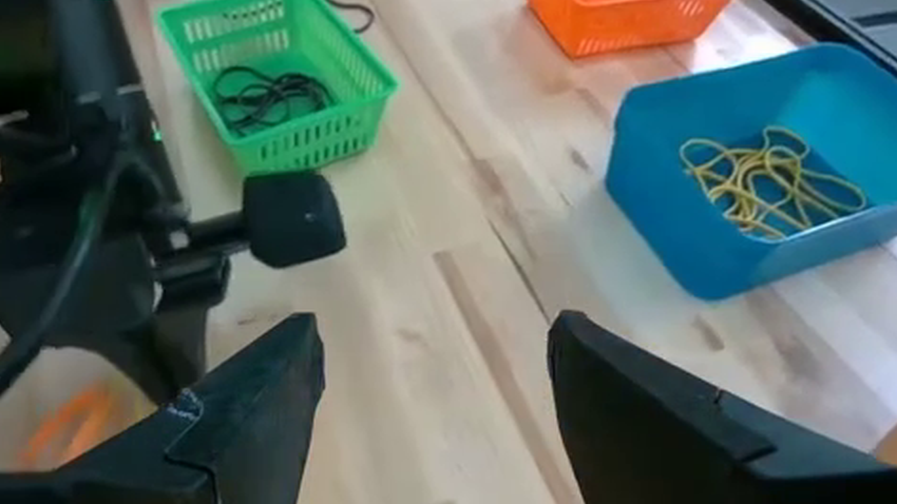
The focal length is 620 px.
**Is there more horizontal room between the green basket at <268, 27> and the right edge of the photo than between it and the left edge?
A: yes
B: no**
A

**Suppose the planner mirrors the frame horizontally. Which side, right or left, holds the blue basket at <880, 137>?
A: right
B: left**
B

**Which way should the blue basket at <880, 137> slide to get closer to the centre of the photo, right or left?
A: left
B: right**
A

